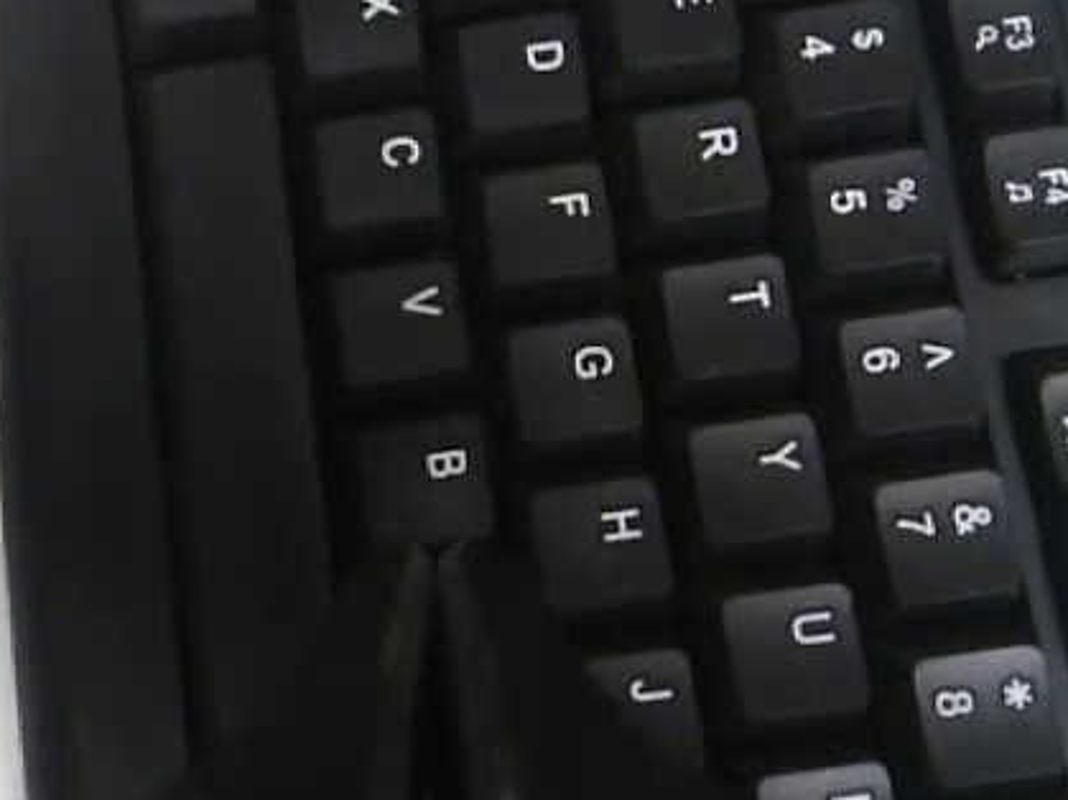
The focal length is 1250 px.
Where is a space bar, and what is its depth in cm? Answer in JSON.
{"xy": [215, 299], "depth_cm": 14.9}
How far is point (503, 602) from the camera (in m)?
0.10
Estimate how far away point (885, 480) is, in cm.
14.3
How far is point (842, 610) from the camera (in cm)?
14.0
